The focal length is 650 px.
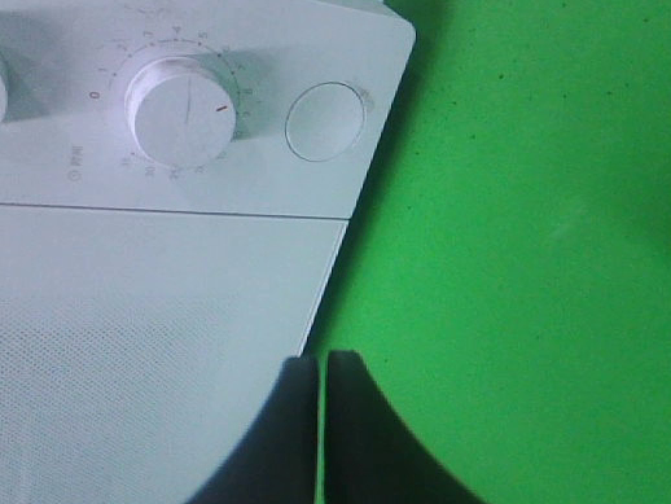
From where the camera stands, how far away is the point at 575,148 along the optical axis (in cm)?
21.1

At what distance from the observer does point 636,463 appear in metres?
0.193

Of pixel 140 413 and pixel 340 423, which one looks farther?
pixel 140 413

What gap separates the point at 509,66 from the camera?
0.779 feet

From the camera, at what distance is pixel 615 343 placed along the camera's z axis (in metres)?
0.199

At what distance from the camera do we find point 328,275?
318 millimetres

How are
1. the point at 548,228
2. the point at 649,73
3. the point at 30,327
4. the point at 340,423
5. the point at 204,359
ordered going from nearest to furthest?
the point at 340,423 < the point at 649,73 < the point at 548,228 < the point at 30,327 < the point at 204,359

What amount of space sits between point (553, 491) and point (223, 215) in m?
0.161

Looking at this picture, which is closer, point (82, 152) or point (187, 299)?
point (82, 152)

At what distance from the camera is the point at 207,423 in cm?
34.2

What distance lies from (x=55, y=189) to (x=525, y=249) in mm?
171

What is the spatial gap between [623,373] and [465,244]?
7.9cm

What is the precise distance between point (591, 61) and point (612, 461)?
0.123m

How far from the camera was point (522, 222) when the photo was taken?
231mm

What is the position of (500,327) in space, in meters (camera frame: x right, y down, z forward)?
(0.060, 0.027, 0.239)

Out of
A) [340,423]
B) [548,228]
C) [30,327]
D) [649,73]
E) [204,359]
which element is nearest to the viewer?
[340,423]

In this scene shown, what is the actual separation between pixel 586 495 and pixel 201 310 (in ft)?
0.569

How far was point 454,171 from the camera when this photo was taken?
26.4 cm

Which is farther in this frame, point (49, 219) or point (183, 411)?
point (183, 411)

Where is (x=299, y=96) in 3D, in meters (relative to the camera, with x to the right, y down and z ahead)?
(-0.014, -0.061, 0.254)

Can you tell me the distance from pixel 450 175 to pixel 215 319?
0.128m

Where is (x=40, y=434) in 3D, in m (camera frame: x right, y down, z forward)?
(-0.136, 0.084, 0.299)

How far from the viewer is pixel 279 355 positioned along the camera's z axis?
1.106 feet
